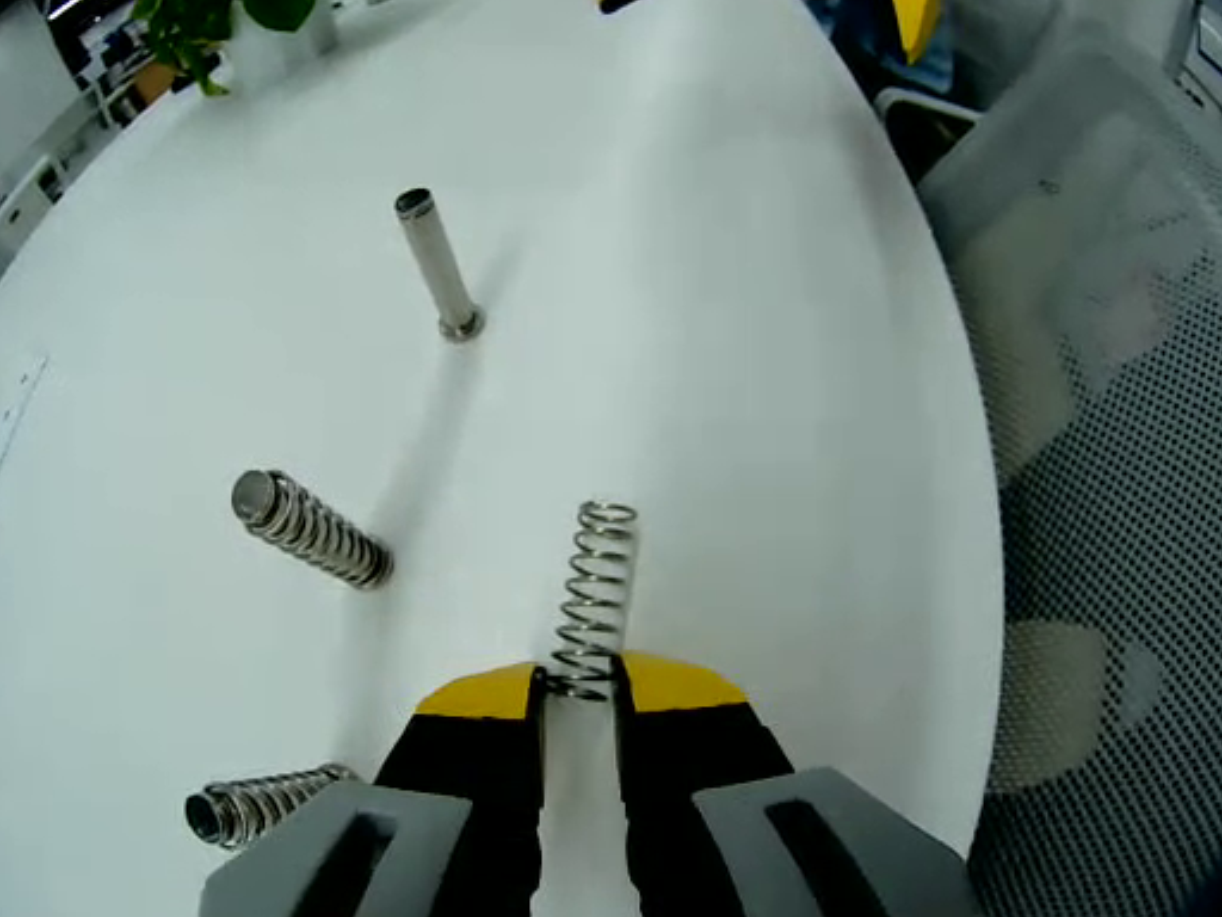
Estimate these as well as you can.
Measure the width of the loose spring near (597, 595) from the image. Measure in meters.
0.018 meters
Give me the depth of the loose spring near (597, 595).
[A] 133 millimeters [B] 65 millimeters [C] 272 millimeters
A
